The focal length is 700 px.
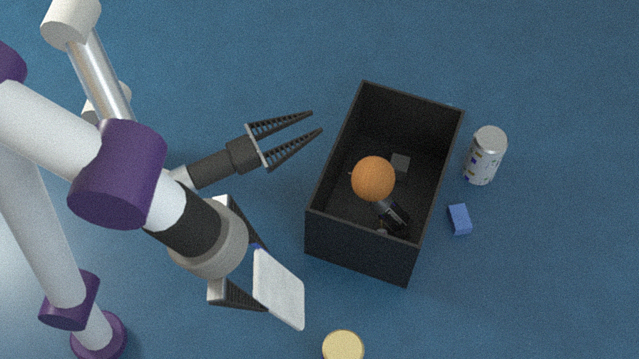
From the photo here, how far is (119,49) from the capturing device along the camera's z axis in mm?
1553

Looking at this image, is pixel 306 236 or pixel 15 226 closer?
pixel 15 226

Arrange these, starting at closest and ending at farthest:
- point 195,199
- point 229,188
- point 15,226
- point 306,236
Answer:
1. point 195,199
2. point 15,226
3. point 306,236
4. point 229,188

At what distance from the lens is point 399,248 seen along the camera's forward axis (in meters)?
1.156

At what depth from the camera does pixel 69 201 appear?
597 mm

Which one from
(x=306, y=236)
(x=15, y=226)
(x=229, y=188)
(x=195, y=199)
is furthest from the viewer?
(x=229, y=188)

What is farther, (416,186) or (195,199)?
(416,186)

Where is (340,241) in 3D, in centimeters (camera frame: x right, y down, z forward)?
(3.6, 10.7, 121.2)

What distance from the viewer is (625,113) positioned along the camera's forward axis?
4.925 ft

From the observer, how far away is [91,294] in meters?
1.037

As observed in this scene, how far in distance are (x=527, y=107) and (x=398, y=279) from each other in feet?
1.687

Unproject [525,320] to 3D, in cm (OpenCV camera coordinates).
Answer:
(36.8, 25.2, 125.3)

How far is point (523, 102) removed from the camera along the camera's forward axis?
1.509 meters

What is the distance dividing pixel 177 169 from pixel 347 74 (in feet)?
1.699

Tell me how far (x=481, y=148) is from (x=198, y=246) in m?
0.739

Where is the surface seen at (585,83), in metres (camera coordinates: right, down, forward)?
(0.586, -0.211, 1.541)

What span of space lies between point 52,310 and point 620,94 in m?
1.224

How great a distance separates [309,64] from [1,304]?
783 mm

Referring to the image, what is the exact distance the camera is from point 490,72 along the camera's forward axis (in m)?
1.550

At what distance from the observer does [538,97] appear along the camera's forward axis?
1517 mm

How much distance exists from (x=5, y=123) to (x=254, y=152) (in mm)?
605

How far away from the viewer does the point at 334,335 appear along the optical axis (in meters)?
1.103
